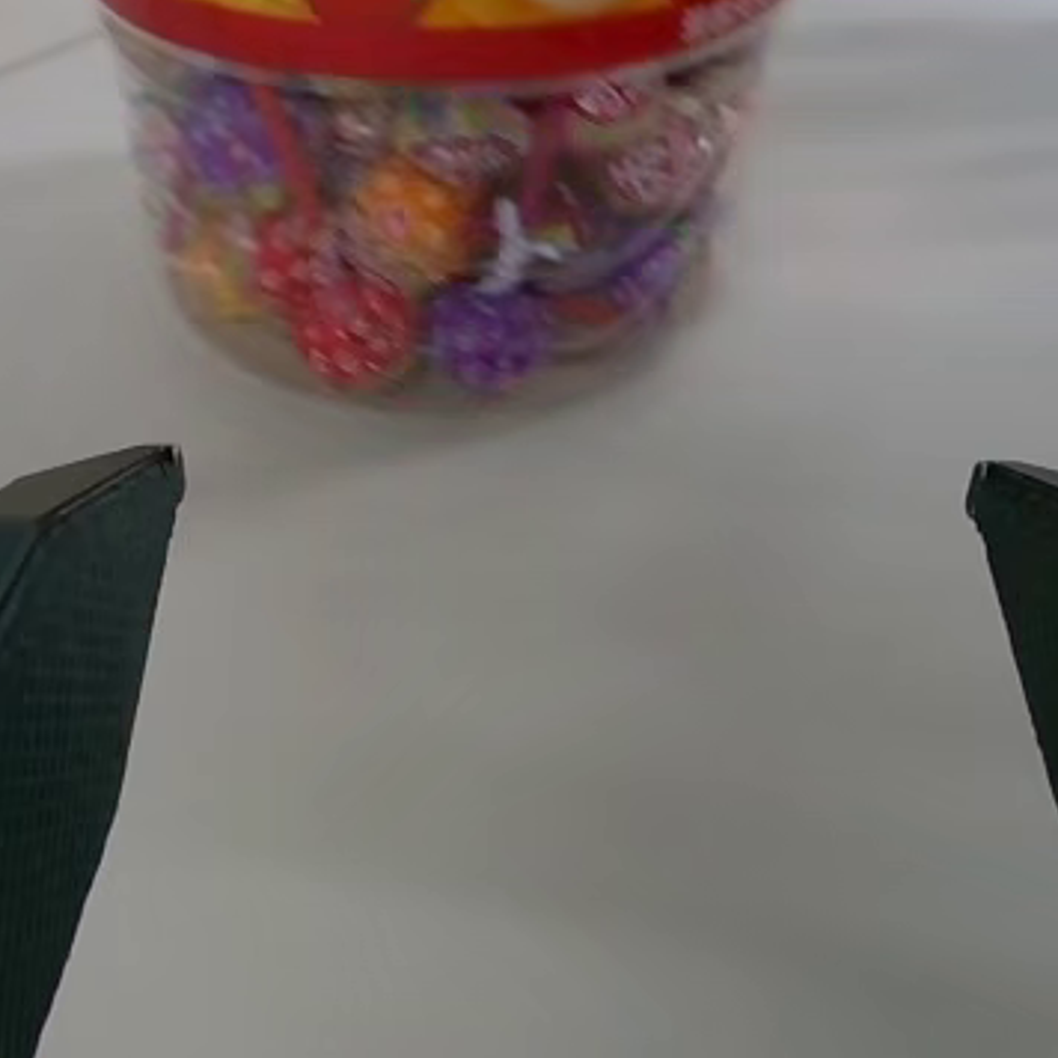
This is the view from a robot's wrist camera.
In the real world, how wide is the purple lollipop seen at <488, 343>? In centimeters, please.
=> 2 cm
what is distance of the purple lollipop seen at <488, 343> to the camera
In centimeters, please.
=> 21 cm
